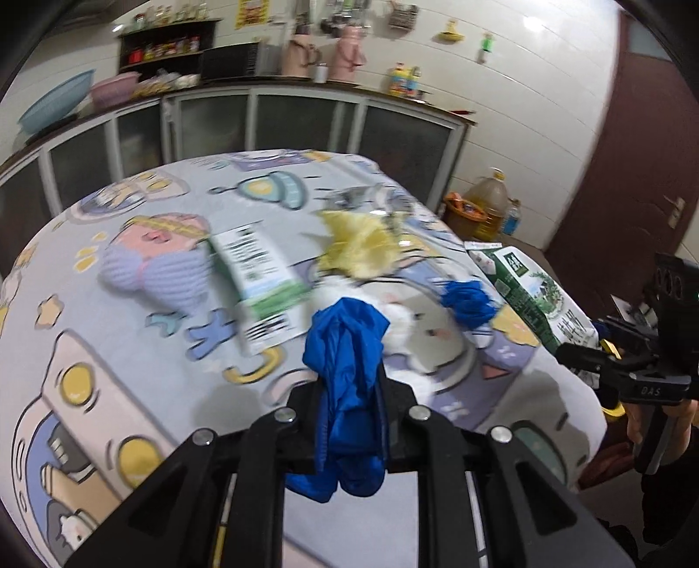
The camera sees the cartoon-print tablecloth at 130,349 at a depth of 18.2 cm.
The distance between the lens and pixel 553,320 is 18.2 cm.
Relative to the camera, pixel 218,214 sits at a depth of 35.3 cm.
The straight-line distance between the cartoon-print tablecloth at 130,349 and pixel 218,214 is 24.1 cm.
Pixel 553,320 lies at a distance from the yellow wrapper at 358,240 of about 22.1 cm.
Looking at pixel 194,293 and the yellow wrapper at 358,240, the camera sits closer to pixel 194,293.
Pixel 157,208 and pixel 194,293 sit about 25.8 cm from each other.
